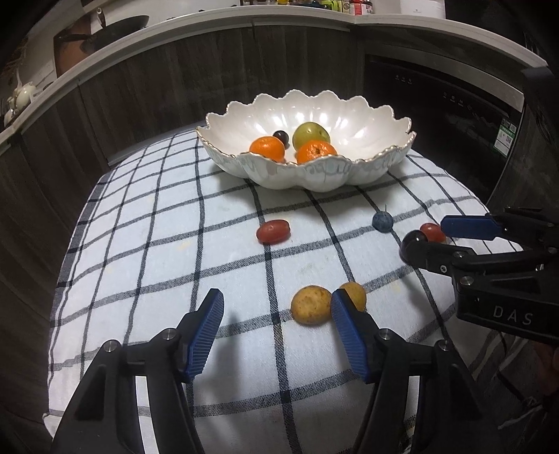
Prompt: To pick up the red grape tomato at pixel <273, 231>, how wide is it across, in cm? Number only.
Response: 2.1

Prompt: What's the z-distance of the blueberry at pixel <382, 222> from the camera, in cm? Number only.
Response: 18.1

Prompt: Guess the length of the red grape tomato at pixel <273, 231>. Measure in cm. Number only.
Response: 3.0

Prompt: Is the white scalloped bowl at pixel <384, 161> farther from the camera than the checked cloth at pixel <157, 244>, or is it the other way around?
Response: checked cloth

